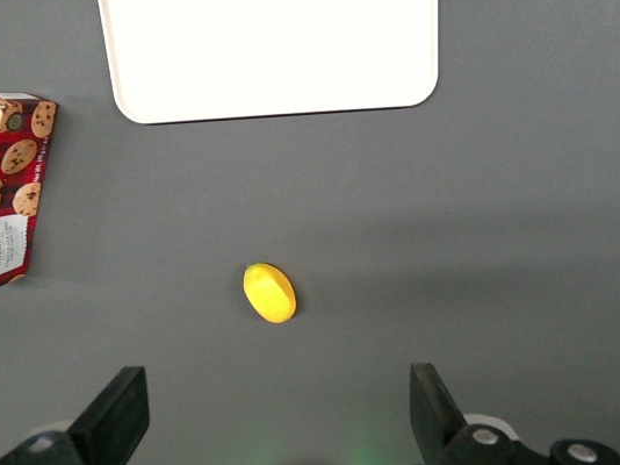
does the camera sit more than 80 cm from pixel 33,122 No
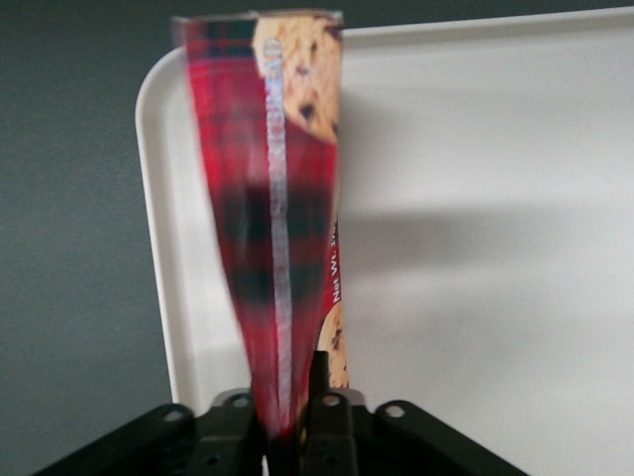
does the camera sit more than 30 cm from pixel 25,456 No
